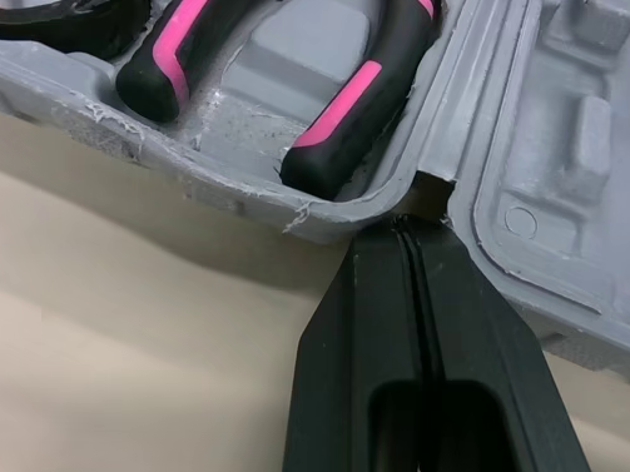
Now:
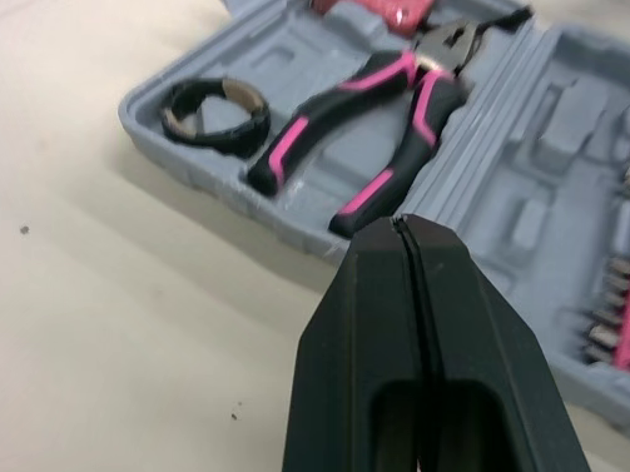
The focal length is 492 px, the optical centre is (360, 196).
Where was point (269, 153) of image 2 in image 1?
[154, 42]
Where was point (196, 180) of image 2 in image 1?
[16, 105]
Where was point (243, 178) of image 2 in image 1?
[107, 91]
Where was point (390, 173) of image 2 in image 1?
[374, 69]
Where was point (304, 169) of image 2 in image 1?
[223, 69]
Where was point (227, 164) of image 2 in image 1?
[70, 67]
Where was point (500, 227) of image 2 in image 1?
[554, 142]
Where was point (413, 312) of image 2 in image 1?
on the gripper
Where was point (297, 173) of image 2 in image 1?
[210, 76]
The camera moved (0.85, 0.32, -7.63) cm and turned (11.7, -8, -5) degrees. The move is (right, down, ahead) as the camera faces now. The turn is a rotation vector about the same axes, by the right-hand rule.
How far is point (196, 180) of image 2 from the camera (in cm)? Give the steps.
Same point in image 1: (16, 105)
Lens distortion: small
Without the rotation = (16, 105) rotated by (-11.7, 8, 5) degrees = (119, 186)
Shift in x = 119 − 196 = -77 px
Pixels from centre = 119 − 360 = -241 px
Depth = (focal length × move right − pixels from centre × move ahead) / shift = (492 × 0.85 − (-241) × (-7.63)) / (-77) = (418.2 − 1838.83) / (-77) = -1420.63 / (-77) = 18.4 cm
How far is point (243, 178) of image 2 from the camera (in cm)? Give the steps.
Same point in image 1: (107, 91)
Lens distortion: small
Without the rotation = (107, 91) rotated by (-11.7, 8, 5) degrees = (199, 179)
Shift in x = 199 − 243 = -44 px
Pixels from centre = 199 − 360 = -161 px
Depth = (focal length × move right − pixels from centre × move ahead) / shift = (492 × 0.85 − (-161) × (-7.63)) / (-44) = (418.2 − 1228.43) / (-44) = -810.23 / (-44) = 18.4 cm
